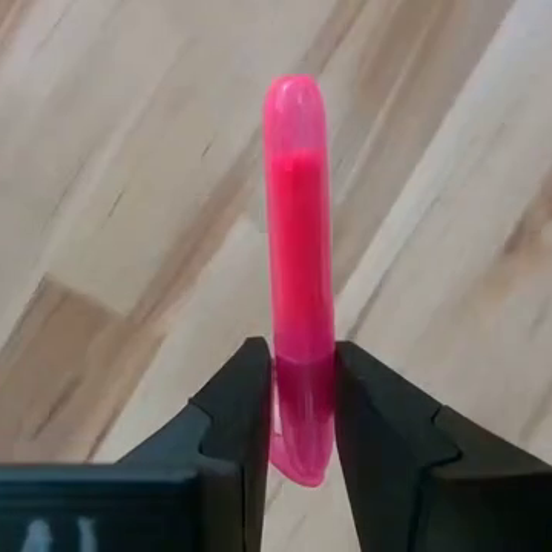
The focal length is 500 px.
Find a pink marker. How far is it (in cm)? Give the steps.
Pixel: (295, 128)
Opposite edges: (271, 281), (330, 280)
Size in the image = √((330 − 271)² + (281 − 280)²) = 59 px
Actual size ≈ 1.0 cm
Distance from the camera = focal length × actual size / size in the image = 500 × 1.0 / 59 = 8.5 cm
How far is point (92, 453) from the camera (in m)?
0.165
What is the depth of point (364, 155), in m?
0.170
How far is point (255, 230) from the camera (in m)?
0.167
